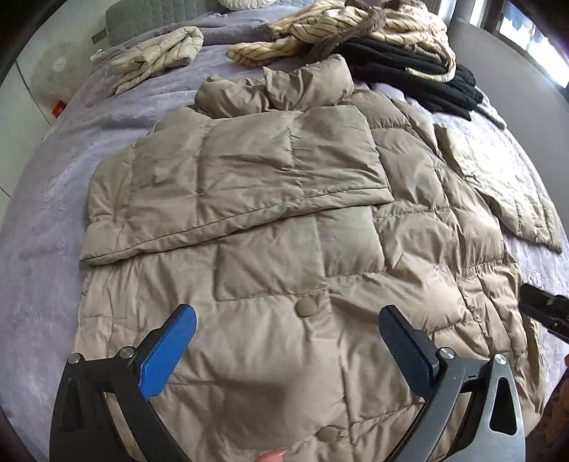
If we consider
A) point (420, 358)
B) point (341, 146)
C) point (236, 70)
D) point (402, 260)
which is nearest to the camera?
point (420, 358)

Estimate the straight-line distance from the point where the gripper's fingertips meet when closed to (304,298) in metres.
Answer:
0.035

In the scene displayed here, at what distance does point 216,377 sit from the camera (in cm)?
13.2

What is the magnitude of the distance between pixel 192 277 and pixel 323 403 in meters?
0.145

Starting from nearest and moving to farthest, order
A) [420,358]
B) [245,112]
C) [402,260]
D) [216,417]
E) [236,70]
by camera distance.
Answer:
[420,358], [216,417], [402,260], [245,112], [236,70]

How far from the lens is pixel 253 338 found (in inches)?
5.71

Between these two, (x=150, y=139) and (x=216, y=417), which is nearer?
(x=216, y=417)

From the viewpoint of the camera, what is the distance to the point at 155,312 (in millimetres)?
158

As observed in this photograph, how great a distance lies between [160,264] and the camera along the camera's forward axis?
6.89 inches

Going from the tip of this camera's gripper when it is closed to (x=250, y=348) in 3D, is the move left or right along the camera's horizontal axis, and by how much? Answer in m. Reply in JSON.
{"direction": "left", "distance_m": 0.027}

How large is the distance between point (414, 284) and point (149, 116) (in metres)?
0.497

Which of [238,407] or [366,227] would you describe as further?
[366,227]

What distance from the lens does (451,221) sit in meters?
0.185

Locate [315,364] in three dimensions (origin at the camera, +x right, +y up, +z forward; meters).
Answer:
(0.019, -0.089, 0.135)

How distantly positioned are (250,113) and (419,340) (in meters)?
0.286

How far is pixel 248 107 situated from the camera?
0.241 meters

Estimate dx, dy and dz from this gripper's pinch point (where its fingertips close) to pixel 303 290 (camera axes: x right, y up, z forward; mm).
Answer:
(13, -5, 33)

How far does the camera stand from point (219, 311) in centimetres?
15.6

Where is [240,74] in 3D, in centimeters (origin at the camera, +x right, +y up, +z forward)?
(-10.6, 37.0, 37.6)

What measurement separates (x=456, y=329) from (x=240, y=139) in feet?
0.932

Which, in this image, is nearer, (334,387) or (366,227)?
(334,387)

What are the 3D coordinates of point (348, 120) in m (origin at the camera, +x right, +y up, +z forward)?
(0.070, 0.135, 0.215)

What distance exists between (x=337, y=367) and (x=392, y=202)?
0.525 ft

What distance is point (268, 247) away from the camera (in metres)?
0.180

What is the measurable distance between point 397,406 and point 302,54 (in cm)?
63.1

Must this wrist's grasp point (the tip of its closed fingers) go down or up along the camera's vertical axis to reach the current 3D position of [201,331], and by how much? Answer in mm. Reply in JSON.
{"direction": "down", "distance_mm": 37}

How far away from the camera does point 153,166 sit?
0.208 metres
